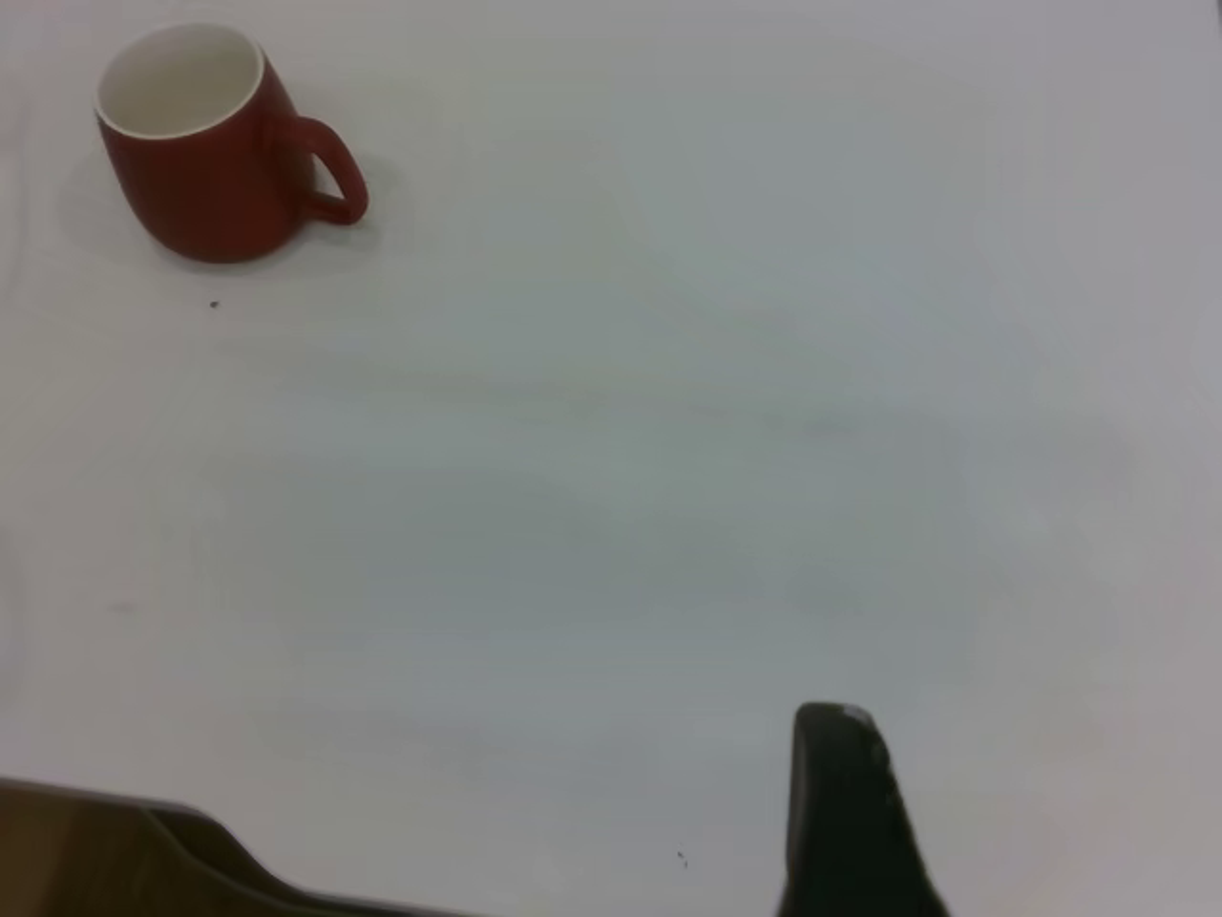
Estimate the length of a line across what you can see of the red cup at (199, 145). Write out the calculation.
True size ≈ 8.9 cm
Endpoints: (118, 175), (294, 112)
Size in pixels = sqrt((294 - 118)^2 + (175 - 112)^2) = 187 px
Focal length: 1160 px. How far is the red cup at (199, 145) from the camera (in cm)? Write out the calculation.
Distance from the camera = focal length * true size / size in pixels = 1160 * 8.9 / 187 = 55.2 cm
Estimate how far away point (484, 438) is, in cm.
54.9
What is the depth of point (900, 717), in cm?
47.6
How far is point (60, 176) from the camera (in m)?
0.641
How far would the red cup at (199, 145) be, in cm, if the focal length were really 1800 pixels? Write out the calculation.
Distance from the camera = focal length * true size / size in pixels = 1800 * 8.9 / 187 = 85.7 cm
